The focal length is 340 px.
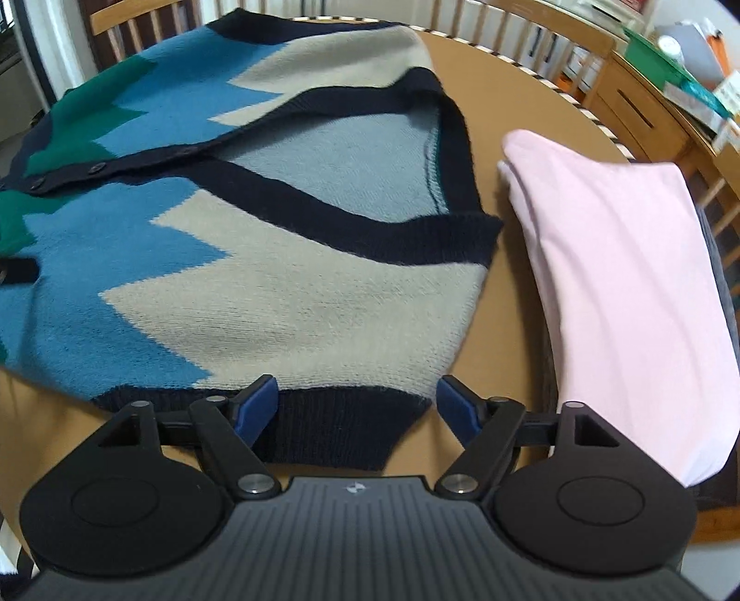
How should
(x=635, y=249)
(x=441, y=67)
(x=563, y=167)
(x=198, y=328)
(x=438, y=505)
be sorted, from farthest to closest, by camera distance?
1. (x=441, y=67)
2. (x=563, y=167)
3. (x=635, y=249)
4. (x=198, y=328)
5. (x=438, y=505)

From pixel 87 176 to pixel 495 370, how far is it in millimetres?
333

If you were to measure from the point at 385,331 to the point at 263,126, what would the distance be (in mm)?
185

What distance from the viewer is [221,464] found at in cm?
6.1

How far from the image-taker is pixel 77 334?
13.7 centimetres

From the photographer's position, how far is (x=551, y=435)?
81 mm

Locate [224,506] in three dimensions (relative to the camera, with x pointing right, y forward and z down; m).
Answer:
(-0.023, 0.049, 0.035)

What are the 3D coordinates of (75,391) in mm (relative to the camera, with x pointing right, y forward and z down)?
(-145, 129, 47)

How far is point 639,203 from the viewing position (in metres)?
0.210

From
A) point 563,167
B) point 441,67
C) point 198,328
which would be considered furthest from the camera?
point 441,67

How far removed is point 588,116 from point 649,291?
0.397 meters

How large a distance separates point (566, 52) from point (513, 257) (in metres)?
1.182

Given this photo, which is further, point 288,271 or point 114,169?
point 114,169

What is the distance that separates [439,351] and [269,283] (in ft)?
0.291

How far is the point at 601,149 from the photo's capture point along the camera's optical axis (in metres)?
0.345

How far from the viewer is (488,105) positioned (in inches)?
14.00

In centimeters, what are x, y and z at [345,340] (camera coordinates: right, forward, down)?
(-0.5, 15.7, 1.8)

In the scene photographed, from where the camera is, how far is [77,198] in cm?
19.6

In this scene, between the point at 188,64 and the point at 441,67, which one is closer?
the point at 188,64

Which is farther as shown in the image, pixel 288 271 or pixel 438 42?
pixel 438 42

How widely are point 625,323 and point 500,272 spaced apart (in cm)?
9.3

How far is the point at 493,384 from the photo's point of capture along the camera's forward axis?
18.4cm

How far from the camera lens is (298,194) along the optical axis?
20.4cm
